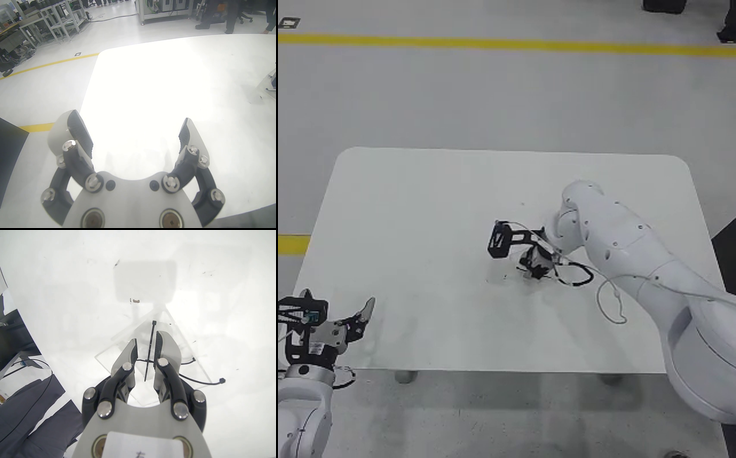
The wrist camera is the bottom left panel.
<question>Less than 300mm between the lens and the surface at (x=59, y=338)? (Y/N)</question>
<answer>Y</answer>
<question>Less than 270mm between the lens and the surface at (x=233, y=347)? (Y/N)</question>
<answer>Y</answer>
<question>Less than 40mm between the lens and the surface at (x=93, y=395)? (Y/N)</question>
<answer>N</answer>
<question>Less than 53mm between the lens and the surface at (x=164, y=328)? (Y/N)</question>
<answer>N</answer>
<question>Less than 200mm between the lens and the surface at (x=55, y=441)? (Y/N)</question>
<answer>N</answer>
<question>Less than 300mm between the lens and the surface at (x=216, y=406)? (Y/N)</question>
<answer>Y</answer>
